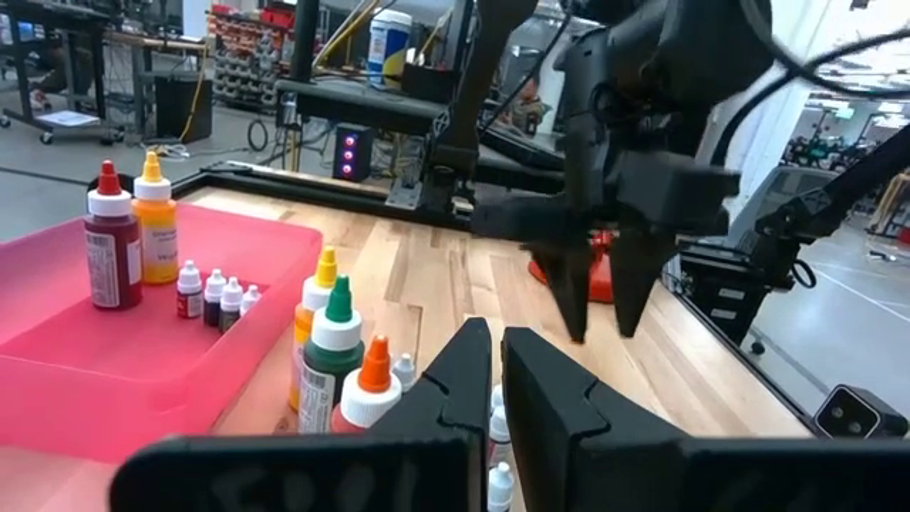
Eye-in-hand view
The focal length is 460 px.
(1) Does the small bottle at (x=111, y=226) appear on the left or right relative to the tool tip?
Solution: Left.
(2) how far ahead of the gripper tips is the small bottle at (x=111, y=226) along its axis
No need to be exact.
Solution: 25 centimeters.
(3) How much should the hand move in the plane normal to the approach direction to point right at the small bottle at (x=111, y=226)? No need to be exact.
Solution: Left: 29 centimeters / down: 4 centimeters.
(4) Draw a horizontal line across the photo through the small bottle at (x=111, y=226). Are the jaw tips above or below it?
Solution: Below.
